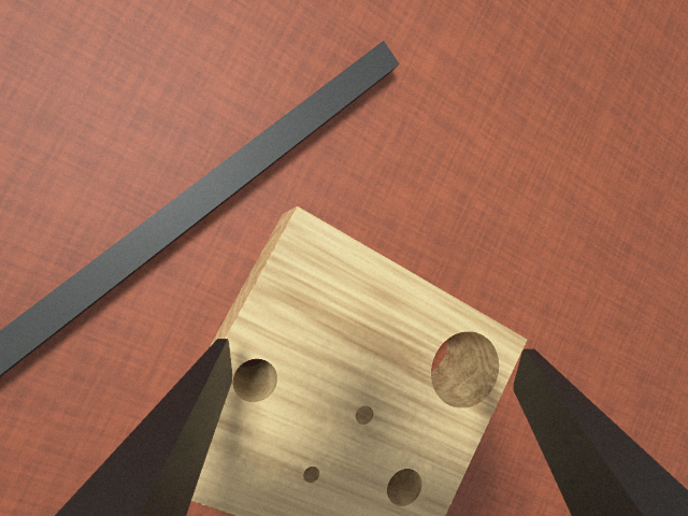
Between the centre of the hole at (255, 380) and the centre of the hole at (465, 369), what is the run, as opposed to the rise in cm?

7.7

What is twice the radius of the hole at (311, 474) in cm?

0.6

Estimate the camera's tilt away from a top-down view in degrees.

16

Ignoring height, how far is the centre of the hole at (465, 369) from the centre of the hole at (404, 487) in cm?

4.8

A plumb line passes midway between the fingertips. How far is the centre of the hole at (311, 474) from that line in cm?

4.6

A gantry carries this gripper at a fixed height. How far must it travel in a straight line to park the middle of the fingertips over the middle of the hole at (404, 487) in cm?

5.9

